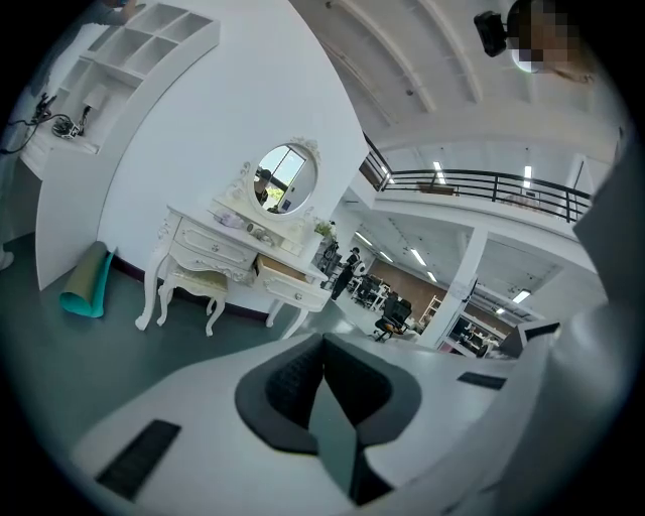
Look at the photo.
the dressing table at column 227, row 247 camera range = 64.8 cm
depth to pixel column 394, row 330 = 264.1 cm
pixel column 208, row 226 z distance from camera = 56.5 cm
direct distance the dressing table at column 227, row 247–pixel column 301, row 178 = 77.3 cm
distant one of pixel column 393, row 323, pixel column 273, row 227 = pixel column 393, row 323
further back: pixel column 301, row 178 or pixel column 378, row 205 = pixel column 378, row 205
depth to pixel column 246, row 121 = 76.5 cm
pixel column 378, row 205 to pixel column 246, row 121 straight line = 313.3 cm
